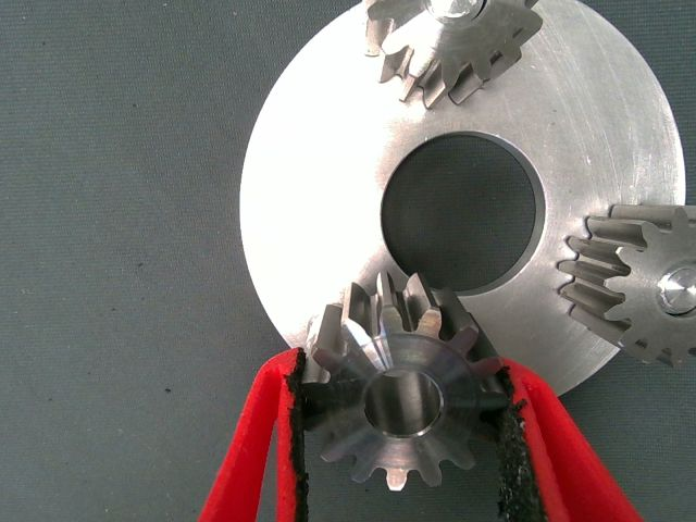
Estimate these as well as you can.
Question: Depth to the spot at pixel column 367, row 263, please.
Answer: 12.9 centimeters

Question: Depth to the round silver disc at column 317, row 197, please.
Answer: 12.5 centimeters

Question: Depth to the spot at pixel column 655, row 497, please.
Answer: 15.3 centimeters

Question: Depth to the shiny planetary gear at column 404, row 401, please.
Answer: 8.6 centimeters

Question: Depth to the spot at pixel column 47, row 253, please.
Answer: 13.6 centimeters

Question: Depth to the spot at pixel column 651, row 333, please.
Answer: 10.4 centimeters

